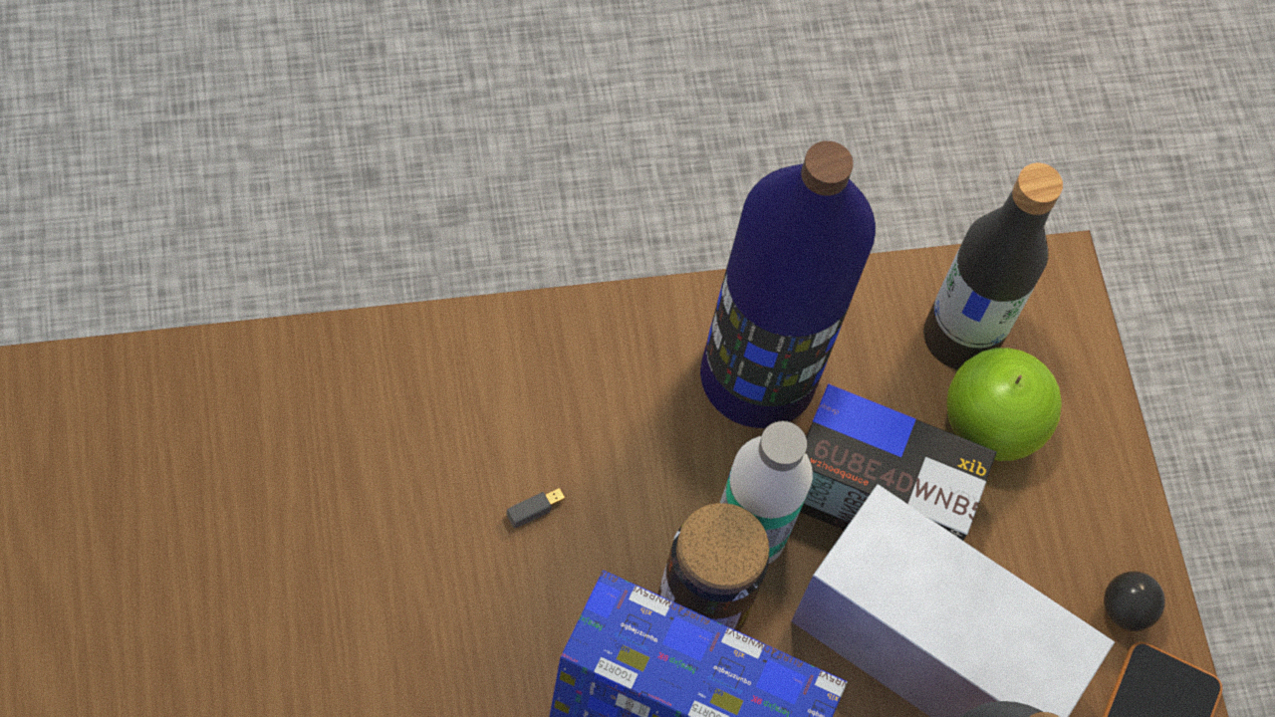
Can you estimate how wide the ball @ column 1134, row 600 actually is? In metres, please.
0.04 metres
Along the viewing direction, how far away is the ball @ column 1134, row 600? In metres, please.
1.50 metres
